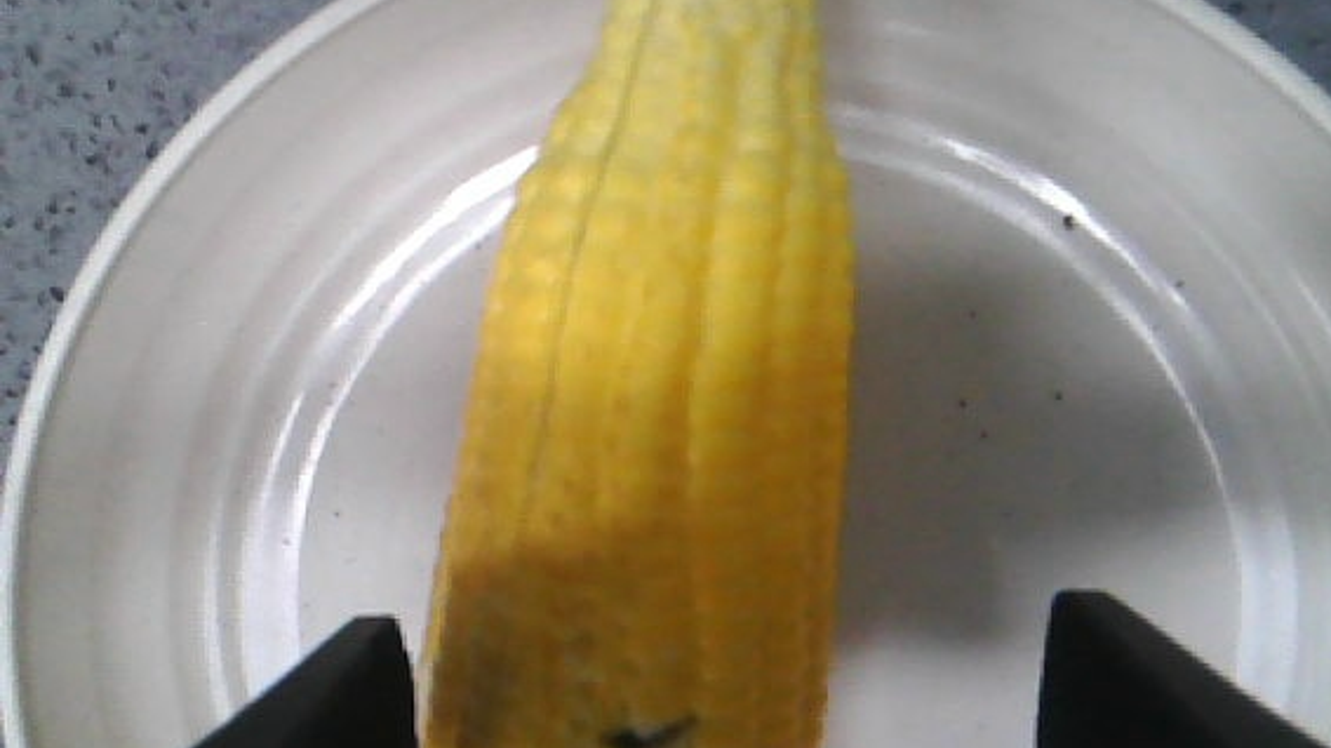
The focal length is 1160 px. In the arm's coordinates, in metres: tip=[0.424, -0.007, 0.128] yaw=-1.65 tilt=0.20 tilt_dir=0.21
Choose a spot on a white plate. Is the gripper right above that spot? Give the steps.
White plate: at (1179, 354)
Where the gripper would land: (727, 667)
Error right in the image ≈ 0.061 m
Error up in the image ≈ 0.027 m
Image right, in the arm's axes = (cos(yaw), sin(yaw)) = (cos(-1.65), sin(-1.65)) = (-0.079, -0.997)
Image up, in the arm's axes = (-sin(yaw), cos(yaw)) = (0.997, -0.079)
Move = error right × image right + error up × image up = 0.061 × (-0.079, -0.997) + 0.027 × (0.997, -0.079) = (0.022, -0.063) m
New position = tip + move = (0.424, -0.007) + (0.022, -0.063) = (0.446, -0.070) m
Length of the move = √(0.022² + (-0.063)²) = 0.067 m
Lined up (within 0.02 m)? 0.067 ≥ 0.02, so no
